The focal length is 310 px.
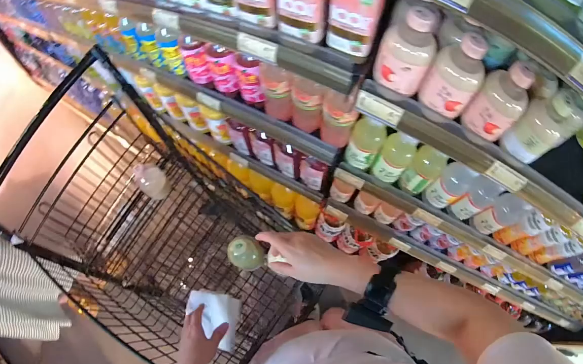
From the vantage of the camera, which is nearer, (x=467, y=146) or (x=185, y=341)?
(x=467, y=146)

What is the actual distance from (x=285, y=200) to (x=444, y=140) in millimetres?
716

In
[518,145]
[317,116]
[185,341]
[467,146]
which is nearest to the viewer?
[518,145]

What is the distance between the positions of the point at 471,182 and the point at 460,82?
0.856ft

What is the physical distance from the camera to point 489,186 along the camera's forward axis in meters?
0.505

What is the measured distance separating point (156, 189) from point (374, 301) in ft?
1.819

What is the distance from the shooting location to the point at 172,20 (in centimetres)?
44.9

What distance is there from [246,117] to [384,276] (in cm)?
43.3

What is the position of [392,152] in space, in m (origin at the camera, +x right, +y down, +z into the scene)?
(0.191, -0.056, 0.568)

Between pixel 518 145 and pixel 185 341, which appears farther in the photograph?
pixel 185 341

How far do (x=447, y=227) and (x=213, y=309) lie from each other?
54.7 centimetres

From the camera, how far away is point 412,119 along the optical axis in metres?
0.404

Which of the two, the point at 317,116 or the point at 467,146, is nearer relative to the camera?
the point at 467,146

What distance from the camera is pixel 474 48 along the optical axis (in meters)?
0.285

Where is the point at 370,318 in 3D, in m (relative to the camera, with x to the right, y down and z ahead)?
(0.111, 0.193, 0.398)

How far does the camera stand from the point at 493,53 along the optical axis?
1.268 ft

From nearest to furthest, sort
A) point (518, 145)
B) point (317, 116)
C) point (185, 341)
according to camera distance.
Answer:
point (518, 145), point (185, 341), point (317, 116)

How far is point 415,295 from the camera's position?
1.172 ft

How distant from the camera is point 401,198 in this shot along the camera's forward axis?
62.1 cm

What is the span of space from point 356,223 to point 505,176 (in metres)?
0.593

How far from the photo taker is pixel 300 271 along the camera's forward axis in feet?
1.401

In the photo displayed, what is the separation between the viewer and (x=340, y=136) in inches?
23.34

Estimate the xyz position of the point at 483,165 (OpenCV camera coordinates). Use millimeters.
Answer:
(276, -22, 388)
